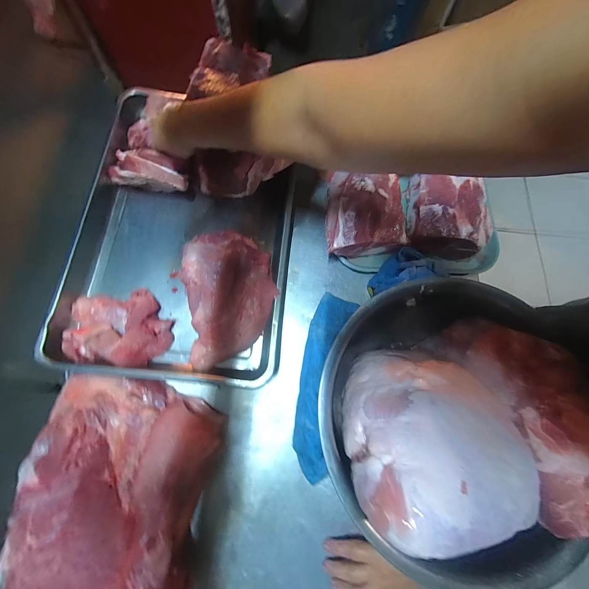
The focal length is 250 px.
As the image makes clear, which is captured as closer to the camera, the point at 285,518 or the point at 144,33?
the point at 285,518

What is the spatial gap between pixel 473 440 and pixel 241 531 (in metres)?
0.367

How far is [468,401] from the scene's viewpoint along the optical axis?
0.992ft

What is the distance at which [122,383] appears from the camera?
16.05 inches

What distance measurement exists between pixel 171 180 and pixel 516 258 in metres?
1.525

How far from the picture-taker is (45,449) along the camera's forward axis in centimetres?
36.5

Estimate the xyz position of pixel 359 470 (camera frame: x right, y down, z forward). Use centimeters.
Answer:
(7.5, 20.2, 29.0)

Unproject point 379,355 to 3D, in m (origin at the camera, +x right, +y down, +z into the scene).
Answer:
(0.131, 0.094, 0.389)

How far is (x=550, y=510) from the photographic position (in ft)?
0.897

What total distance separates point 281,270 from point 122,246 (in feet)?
1.085

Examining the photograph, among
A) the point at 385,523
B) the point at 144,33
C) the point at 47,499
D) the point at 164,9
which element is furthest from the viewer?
the point at 144,33

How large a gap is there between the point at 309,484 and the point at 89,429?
1.136 feet

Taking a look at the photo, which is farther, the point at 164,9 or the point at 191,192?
the point at 164,9

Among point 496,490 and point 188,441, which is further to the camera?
point 188,441

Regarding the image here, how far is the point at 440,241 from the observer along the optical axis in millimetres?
477

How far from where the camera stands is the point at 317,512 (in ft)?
1.320

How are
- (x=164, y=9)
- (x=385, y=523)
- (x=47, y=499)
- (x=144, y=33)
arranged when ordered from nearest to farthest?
(x=385, y=523) → (x=47, y=499) → (x=164, y=9) → (x=144, y=33)

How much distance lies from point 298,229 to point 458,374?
380mm

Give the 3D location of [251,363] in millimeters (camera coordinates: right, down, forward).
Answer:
(-78, 126, 461)

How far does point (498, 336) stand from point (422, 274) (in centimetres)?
13.5

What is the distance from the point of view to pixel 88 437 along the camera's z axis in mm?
367

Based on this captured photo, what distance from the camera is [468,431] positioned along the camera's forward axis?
273 mm

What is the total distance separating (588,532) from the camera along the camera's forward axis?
254 mm
